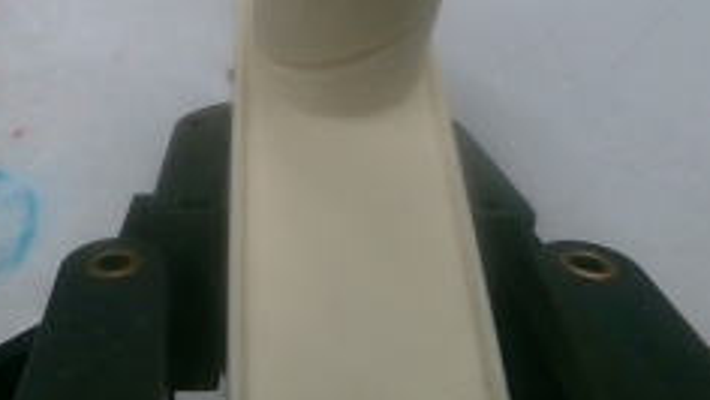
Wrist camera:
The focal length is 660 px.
Which is nearest the camera out of pixel (58,130) and pixel (449,254)?
=> pixel (449,254)
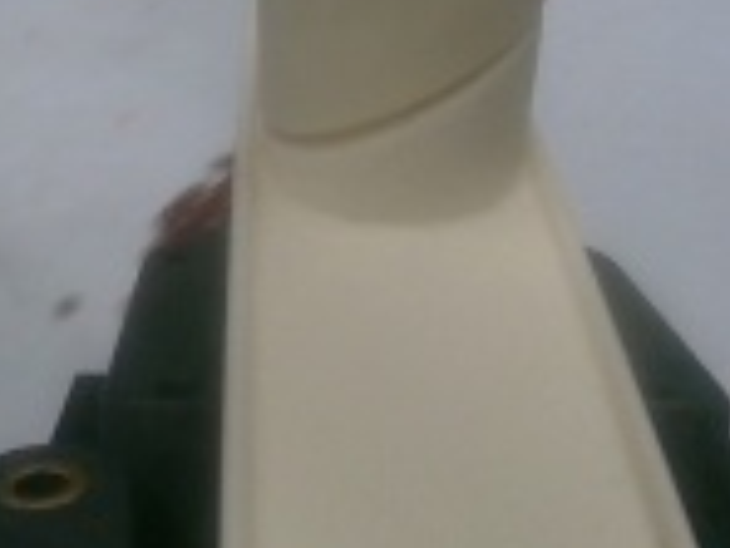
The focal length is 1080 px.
Which is nearest the camera out of pixel (362,180) and pixel (135,66)?
=> pixel (362,180)
